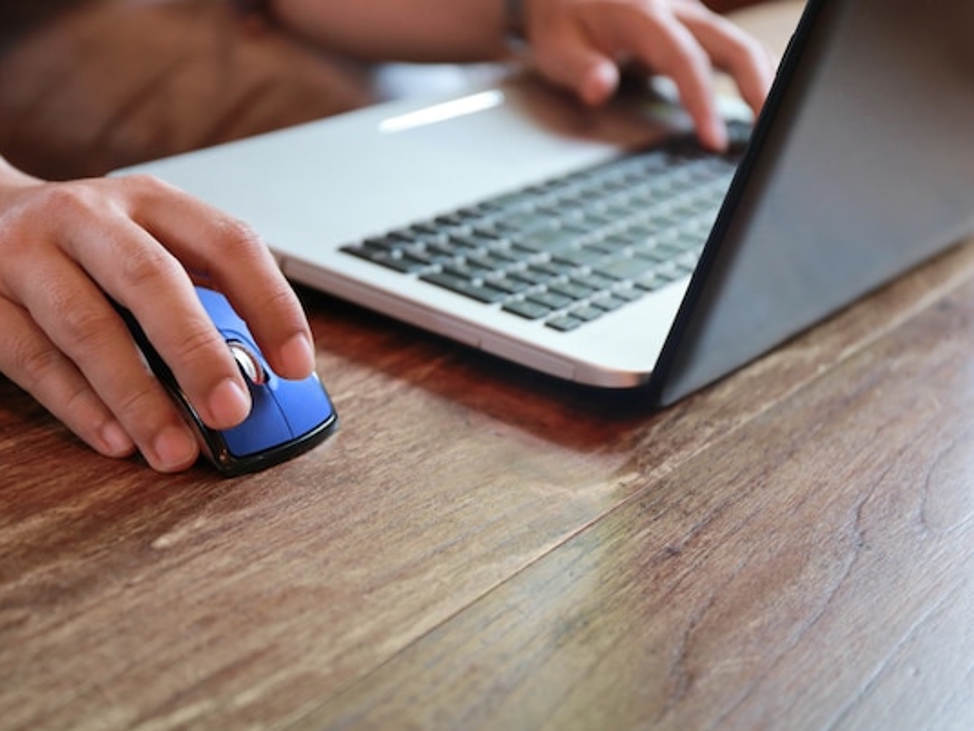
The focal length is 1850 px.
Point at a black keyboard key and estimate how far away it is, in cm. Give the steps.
Location: (467, 287)
Edge pixels: (423, 276), (505, 298)
Span in pixels = sqrt((505 - 423)**2 + (298 - 276)**2) = 85 px
Physical span ~ 3.8 cm
Depth = focal length * physical span / span in pixels = 1850 * 3.8 / 85 = 82.7 cm
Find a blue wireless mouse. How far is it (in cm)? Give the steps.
Location: (269, 392)
Edge pixels: (120, 309), (305, 450)
Span in pixels = sqrt((305 - 120)**2 + (450 - 309)**2) = 233 px
Physical span ~ 9.4 cm
Depth = focal length * physical span / span in pixels = 1850 * 9.4 / 233 = 74.6 cm
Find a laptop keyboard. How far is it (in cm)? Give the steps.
Location: (574, 236)
Edge pixels: (345, 251), (722, 196)
Span in pixels = sqrt((722 - 345)**2 + (251 - 196)**2) = 381 px
Physical span ~ 18.6 cm
Depth = focal length * physical span / span in pixels = 1850 * 18.6 / 381 = 90.3 cm
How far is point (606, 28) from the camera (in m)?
1.164
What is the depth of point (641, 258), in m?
0.894
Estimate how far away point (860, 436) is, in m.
0.813
